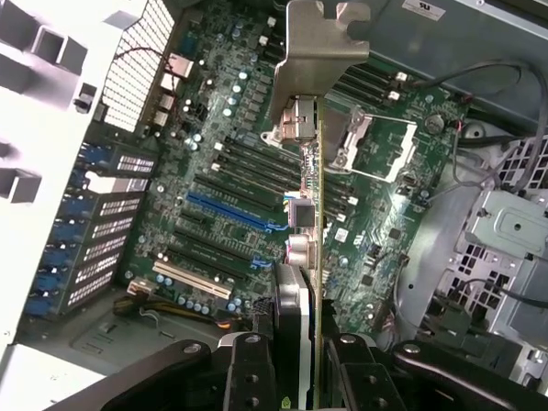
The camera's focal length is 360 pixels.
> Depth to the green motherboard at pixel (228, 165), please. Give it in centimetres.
38 cm.
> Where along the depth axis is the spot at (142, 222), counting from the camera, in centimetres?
39 cm.
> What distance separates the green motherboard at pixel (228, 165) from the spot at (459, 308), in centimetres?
26 cm.
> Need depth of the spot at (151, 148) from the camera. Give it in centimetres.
38 cm.
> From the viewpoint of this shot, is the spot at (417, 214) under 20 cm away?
No.
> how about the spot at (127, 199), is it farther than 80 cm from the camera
No.
